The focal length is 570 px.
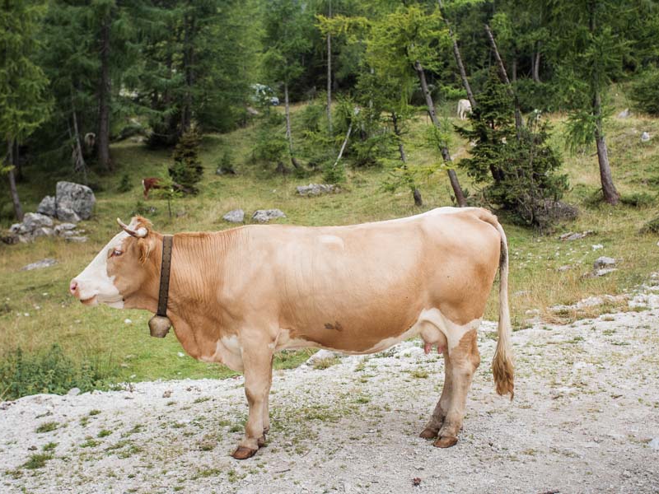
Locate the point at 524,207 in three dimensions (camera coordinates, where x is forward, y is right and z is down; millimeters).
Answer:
(18941, 6403, -1287)

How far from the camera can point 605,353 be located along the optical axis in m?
7.74

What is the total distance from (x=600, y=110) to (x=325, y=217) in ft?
35.7

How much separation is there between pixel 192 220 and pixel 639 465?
22007mm

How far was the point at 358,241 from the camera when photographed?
5.80 m

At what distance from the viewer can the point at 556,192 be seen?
743 inches

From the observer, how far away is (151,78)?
3620cm

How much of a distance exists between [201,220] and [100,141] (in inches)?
568

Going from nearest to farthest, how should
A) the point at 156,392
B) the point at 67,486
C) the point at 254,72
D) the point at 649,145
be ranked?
1. the point at 67,486
2. the point at 156,392
3. the point at 649,145
4. the point at 254,72

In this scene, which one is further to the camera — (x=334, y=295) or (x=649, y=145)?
(x=649, y=145)

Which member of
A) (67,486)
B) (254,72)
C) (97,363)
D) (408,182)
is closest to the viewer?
(67,486)

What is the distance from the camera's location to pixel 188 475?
5.26 metres

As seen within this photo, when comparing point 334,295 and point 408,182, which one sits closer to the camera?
point 334,295

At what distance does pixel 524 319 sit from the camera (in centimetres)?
978

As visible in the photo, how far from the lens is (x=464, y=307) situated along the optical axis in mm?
5662

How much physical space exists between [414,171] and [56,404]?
553 inches

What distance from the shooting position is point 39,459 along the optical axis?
5908 mm

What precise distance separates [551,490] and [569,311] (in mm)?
5851

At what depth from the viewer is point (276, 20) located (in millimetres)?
31284

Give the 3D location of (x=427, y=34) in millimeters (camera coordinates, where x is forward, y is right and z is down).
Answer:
(19034, 3229, -7047)

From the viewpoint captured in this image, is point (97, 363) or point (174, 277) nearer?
point (174, 277)

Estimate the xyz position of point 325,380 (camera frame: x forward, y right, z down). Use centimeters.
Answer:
(786, -5, 183)

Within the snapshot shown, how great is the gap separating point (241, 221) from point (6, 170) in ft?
37.2
